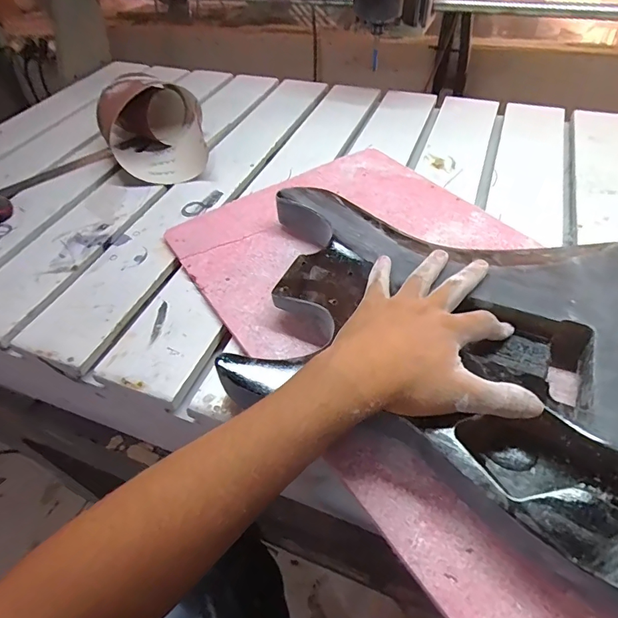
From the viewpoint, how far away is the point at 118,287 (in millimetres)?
472

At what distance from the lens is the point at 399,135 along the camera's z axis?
0.696m

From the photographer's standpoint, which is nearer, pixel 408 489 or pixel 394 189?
pixel 408 489

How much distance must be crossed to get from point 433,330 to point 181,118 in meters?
0.577

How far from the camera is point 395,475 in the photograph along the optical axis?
317 millimetres

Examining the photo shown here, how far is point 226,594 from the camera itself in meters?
0.492

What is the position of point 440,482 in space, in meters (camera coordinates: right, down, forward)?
(0.095, 0.126, 0.314)

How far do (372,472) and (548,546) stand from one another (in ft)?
0.379

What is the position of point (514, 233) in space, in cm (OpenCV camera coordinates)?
(23.4, -8.6, 49.1)

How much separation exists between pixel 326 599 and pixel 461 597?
80.4 centimetres

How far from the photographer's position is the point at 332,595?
93.7 centimetres

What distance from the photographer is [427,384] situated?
0.283 meters

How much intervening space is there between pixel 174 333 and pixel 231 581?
0.302 meters

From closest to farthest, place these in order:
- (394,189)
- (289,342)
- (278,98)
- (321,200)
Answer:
(289,342)
(321,200)
(394,189)
(278,98)

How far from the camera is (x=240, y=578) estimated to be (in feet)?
1.657

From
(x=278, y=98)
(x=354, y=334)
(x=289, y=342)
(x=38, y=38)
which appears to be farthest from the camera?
(x=38, y=38)

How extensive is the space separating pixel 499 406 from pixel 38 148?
81.3cm

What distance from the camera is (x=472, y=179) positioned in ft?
1.931

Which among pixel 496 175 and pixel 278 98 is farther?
pixel 278 98

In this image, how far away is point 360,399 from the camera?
10.43 inches

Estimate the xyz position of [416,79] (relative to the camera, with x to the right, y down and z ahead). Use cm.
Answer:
(22.8, -48.6, 91.0)

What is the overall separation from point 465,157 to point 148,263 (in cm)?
46.3

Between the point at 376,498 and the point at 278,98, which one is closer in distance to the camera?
the point at 376,498
